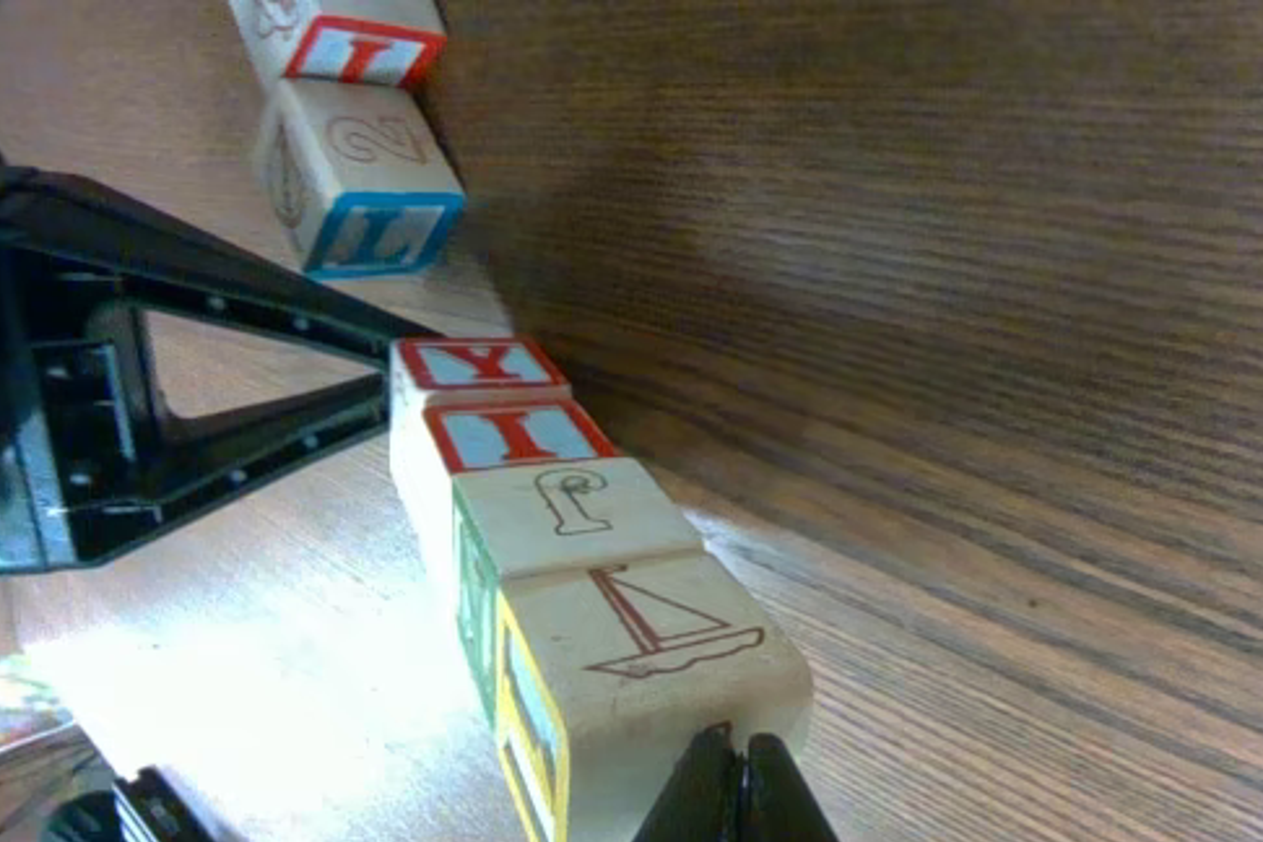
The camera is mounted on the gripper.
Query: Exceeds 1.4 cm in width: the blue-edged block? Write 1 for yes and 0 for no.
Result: 1
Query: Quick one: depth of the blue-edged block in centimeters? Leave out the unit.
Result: 19.0
